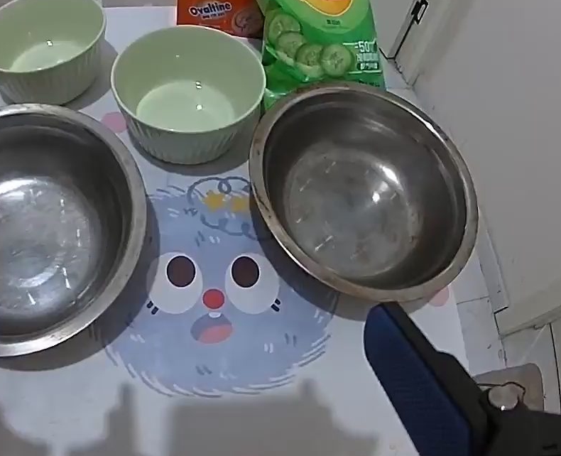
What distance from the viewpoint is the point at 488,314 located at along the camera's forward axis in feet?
3.912

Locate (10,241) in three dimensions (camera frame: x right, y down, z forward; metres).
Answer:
(-0.196, 0.014, 0.276)

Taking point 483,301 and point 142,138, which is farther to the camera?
point 483,301

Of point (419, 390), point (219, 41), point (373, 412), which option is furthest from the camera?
point (219, 41)

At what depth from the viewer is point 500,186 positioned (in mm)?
1180

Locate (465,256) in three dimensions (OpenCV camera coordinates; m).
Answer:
(0.137, 0.023, 0.300)

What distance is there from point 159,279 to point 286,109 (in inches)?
6.16

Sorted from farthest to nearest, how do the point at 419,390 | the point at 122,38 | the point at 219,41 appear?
the point at 122,38
the point at 219,41
the point at 419,390

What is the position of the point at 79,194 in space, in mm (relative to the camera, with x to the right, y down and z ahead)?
(-149, -23, 300)

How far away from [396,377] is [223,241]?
23.4cm

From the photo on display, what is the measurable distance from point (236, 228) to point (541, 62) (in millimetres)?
1040

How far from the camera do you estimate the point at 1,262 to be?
0.268m

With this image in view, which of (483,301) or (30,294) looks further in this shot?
(483,301)

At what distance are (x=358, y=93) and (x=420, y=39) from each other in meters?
1.253

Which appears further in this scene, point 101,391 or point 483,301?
point 483,301

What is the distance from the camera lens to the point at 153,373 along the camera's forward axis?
0.267 metres

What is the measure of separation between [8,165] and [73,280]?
0.106 meters

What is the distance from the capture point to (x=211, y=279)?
305mm

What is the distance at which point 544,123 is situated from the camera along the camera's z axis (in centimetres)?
98.0

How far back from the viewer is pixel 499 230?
1.198m

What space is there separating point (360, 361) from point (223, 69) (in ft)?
0.850

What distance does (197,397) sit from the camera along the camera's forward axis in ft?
0.880

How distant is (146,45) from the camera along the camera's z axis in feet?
1.048
